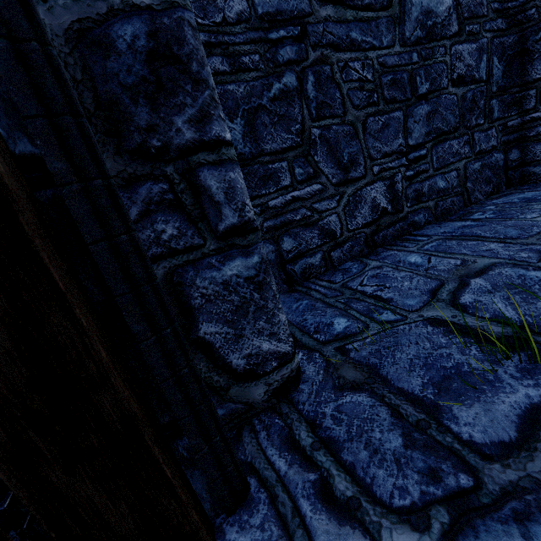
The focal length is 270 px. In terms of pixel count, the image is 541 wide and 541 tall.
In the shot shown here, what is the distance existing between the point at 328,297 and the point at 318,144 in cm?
190

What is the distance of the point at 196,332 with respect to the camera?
1490mm

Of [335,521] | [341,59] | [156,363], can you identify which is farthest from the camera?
[341,59]

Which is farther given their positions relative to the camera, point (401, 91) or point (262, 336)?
point (401, 91)

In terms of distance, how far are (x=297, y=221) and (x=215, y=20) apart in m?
2.19

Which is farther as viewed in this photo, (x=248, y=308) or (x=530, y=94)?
(x=530, y=94)

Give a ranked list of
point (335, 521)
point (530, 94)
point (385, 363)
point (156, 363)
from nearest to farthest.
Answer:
point (156, 363), point (335, 521), point (385, 363), point (530, 94)

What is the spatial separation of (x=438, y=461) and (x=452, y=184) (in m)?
4.51

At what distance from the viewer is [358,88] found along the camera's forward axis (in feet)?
11.3

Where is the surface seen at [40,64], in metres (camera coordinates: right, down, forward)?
(-0.63, -0.56, 0.74)

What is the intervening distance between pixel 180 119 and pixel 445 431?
1973mm

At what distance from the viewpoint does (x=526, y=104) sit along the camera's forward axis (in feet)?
14.9

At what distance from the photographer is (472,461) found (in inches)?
46.2

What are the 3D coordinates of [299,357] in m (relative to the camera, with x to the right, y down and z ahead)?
(0.23, 0.70, 2.18)

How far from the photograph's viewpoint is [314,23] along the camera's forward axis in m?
3.07

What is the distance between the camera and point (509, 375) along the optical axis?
1502mm

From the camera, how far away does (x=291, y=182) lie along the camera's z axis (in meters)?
3.30

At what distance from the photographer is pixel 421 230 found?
423 cm

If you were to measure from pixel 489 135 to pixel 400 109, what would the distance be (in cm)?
205

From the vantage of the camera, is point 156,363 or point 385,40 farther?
point 385,40

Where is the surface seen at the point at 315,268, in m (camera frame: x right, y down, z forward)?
(0.61, -0.03, 3.65)

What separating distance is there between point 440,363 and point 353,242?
92.1 inches

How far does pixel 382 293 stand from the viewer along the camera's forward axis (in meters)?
2.74
